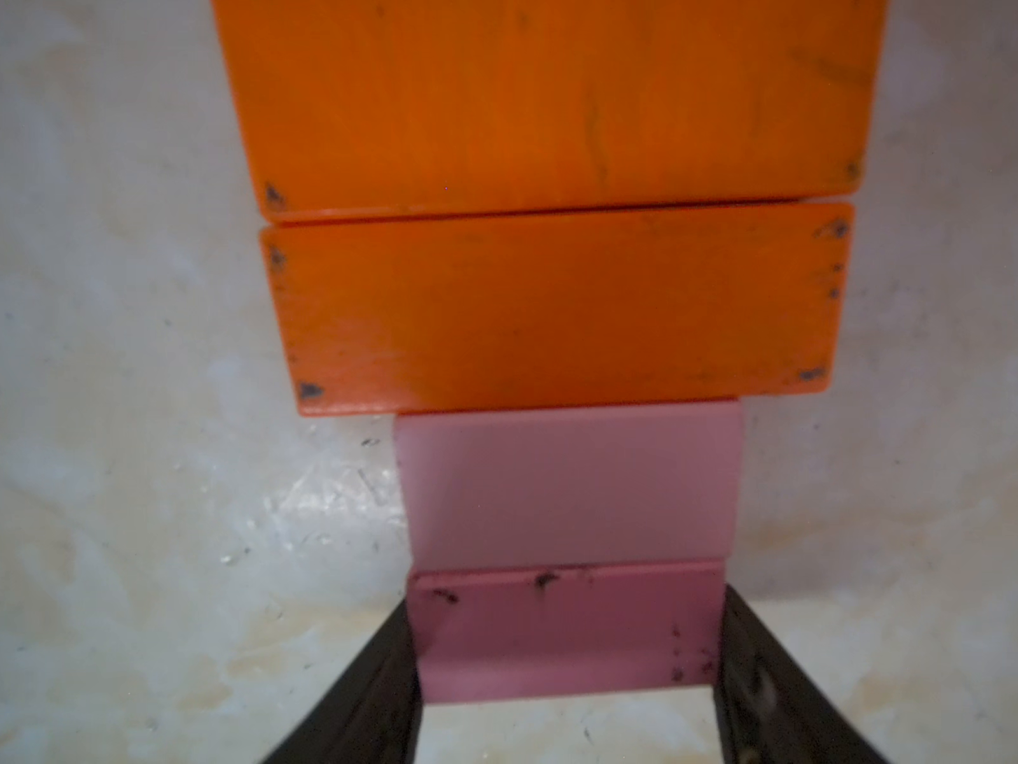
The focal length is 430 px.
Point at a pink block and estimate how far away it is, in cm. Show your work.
Position in the image: (611, 484)
Edges: (567, 408), (575, 563)
Size in pixels = sqrt((575 - 567)^2 + (563 - 408)^2) = 155 px
Real size: about 2.8 cm
Depth = focal length * real size / size in pixels = 430 * 2.8 / 155 = 7.8 cm
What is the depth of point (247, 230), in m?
0.078
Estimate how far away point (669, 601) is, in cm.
8.2
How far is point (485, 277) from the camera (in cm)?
6.8
